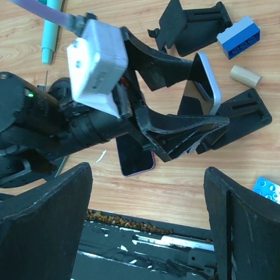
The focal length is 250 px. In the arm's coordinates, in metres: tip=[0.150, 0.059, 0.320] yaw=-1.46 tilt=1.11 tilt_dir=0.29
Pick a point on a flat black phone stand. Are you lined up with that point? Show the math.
Flat black phone stand: at (244, 112)
Spot straight below the gripper: (216, 182)
Gap right in the picture ≈ 0.056 m
Gap up in the picture ≈ 0.105 m
Picture right, in the arm's axes = (cos(yaw), sin(yaw)) = (cos(-1.46), sin(-1.46)) = (0.111, -0.994)
Picture up, in the arm's axes = (-sin(yaw), cos(yaw)) = (0.994, 0.111)
Move = gap right × picture right + gap up × picture up = 0.056 × (0.111, -0.994) + 0.105 × (0.994, 0.111) = (0.111, -0.044) m
Target = tip + move = (0.150, 0.059) + (0.111, -0.044) = (0.261, 0.015) m
Length of the move = √(0.111² + (-0.044)²) = 0.119 m
Lined up (within 0.02 m)? 0.119 ≥ 0.02, so no
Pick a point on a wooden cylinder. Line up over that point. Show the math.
Wooden cylinder: at (245, 76)
Spot straight below the gripper: (216, 182)
Gap right in the picture ≈ 0.063 m
Gap up in the picture ≈ 0.176 m
Picture right, in the arm's axes = (cos(yaw), sin(yaw)) = (cos(-1.46), sin(-1.46)) = (0.111, -0.994)
Picture up, in the arm's axes = (-sin(yaw), cos(yaw)) = (0.994, 0.111)
Move = gap right × picture right + gap up × picture up = 0.063 × (0.111, -0.994) + 0.176 × (0.994, 0.111) = (0.182, -0.043) m
Target = tip + move = (0.150, 0.059) + (0.182, -0.043) = (0.332, 0.016) m
Length of the move = √(0.182² + (-0.043)²) = 0.187 m
Already lined up (within 0.02 m)? 0.187 ≥ 0.02, so no
